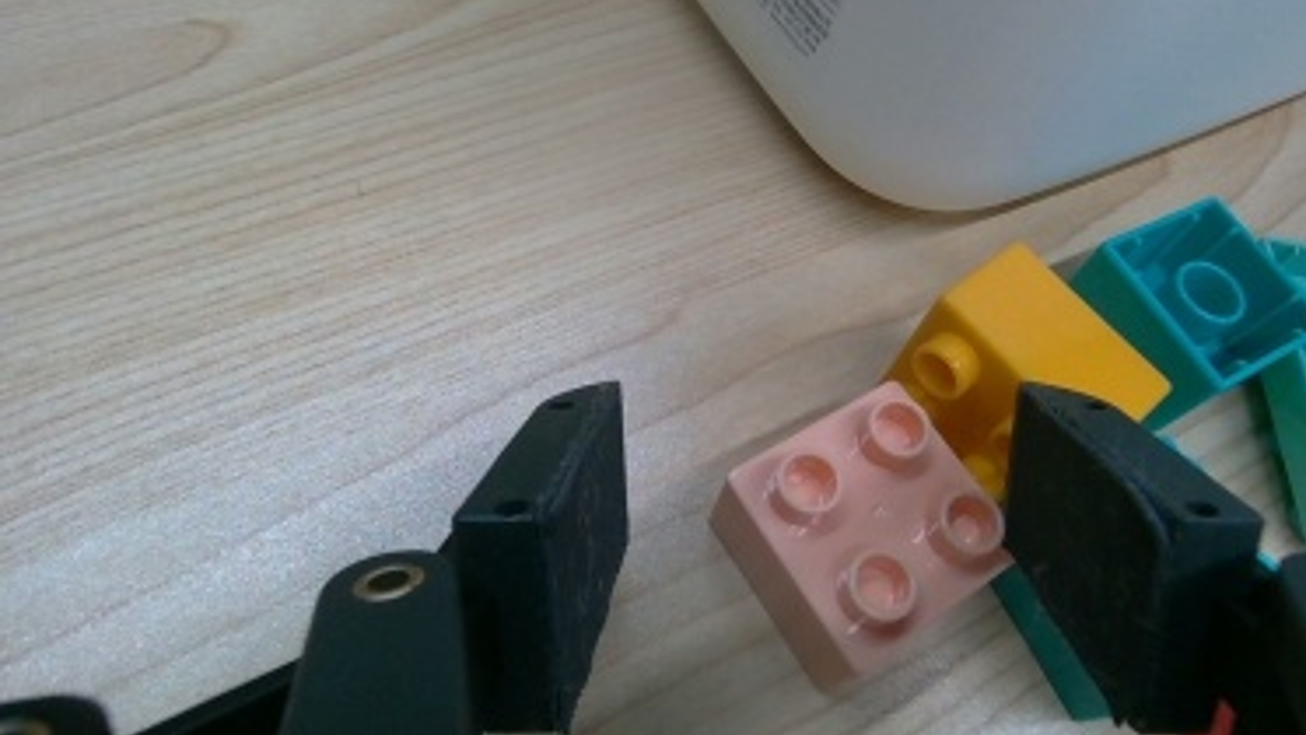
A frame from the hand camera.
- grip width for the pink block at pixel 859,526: 3.5 cm.
